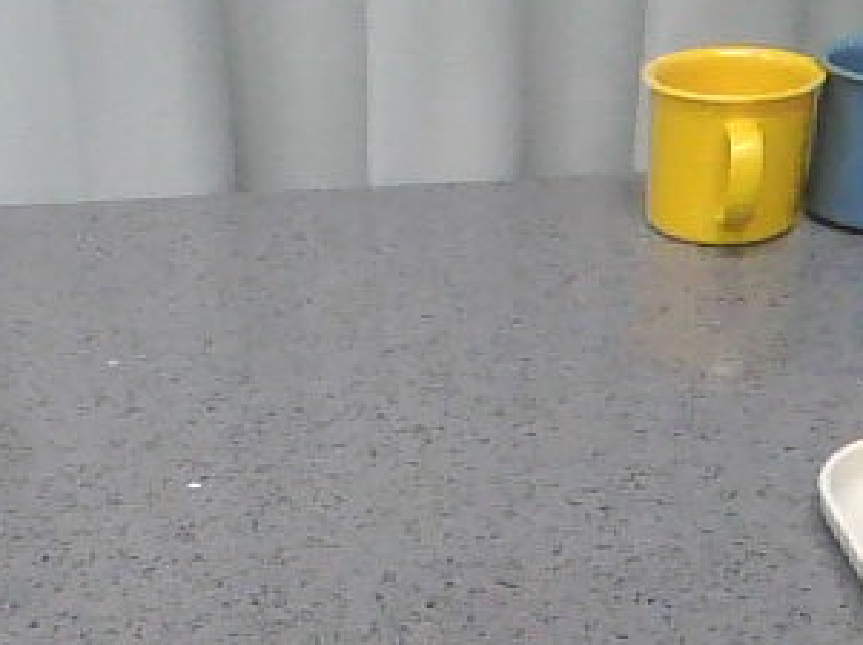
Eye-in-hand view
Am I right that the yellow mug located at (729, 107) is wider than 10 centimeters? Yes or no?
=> no
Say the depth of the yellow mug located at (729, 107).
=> about 58.5 centimeters
